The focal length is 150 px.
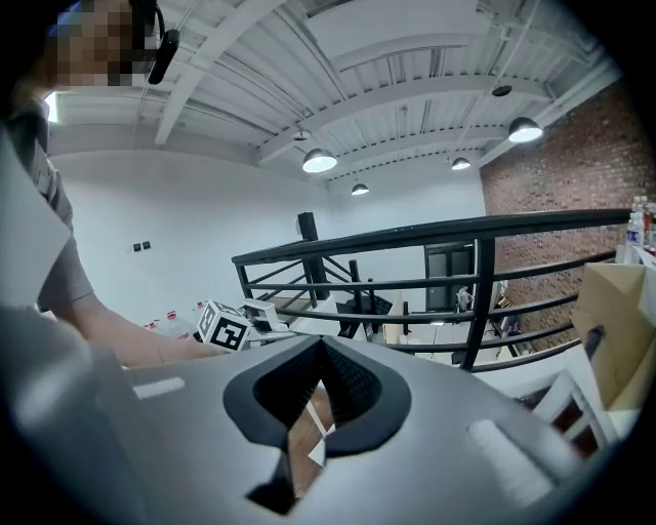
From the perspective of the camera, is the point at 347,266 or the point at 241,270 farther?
the point at 347,266

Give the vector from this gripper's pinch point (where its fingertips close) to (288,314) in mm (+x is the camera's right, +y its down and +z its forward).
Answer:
(-222, 306, 856)

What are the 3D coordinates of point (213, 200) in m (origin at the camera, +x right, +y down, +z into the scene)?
(-1.733, -0.924, 2.058)

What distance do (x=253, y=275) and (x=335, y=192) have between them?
460.4cm

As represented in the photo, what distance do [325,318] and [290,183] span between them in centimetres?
375.6

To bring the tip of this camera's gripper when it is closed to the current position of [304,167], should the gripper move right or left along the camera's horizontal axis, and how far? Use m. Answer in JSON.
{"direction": "left", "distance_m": 0.272}

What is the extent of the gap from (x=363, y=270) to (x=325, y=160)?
186.33 inches

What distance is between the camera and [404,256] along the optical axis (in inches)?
211.96

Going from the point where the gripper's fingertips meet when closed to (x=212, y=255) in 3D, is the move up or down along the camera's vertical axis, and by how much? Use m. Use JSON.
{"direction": "up", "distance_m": 0.102}

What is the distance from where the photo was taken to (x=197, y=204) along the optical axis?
1.832 meters

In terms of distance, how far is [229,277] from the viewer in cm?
229.5

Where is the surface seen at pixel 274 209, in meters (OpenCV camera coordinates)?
(-1.086, -1.082, 3.223)

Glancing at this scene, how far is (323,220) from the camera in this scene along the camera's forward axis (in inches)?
204.43

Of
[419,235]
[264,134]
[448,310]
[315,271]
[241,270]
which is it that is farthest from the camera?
[448,310]

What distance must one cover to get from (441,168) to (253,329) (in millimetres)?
6400

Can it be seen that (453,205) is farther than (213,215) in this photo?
Yes

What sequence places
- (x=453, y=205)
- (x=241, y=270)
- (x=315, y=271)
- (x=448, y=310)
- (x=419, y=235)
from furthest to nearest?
(x=448, y=310) > (x=453, y=205) > (x=315, y=271) > (x=241, y=270) > (x=419, y=235)

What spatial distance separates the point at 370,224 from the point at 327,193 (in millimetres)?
1977

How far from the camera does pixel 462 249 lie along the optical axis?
4628 millimetres

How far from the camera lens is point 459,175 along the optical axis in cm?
383.1

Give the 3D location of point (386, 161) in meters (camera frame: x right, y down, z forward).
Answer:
(2.148, -3.327, 4.561)

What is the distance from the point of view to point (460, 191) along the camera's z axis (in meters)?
3.967

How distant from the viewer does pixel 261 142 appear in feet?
8.107

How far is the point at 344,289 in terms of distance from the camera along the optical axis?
742 mm

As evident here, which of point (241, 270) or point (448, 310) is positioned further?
point (448, 310)

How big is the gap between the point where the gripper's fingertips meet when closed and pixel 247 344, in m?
0.231

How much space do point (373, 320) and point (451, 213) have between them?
226.92 inches
